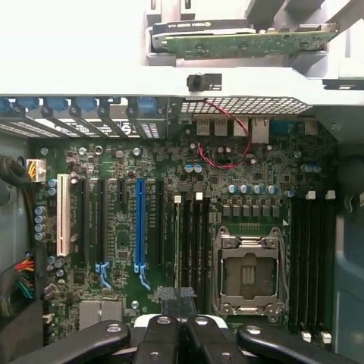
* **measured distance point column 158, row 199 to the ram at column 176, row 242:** 5.0 cm
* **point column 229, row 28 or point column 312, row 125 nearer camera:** point column 229, row 28
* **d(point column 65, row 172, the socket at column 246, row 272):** 22.4 cm
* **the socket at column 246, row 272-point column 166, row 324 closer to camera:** point column 166, row 324
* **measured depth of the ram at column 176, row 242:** 31.9 cm
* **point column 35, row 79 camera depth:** 16.6 cm
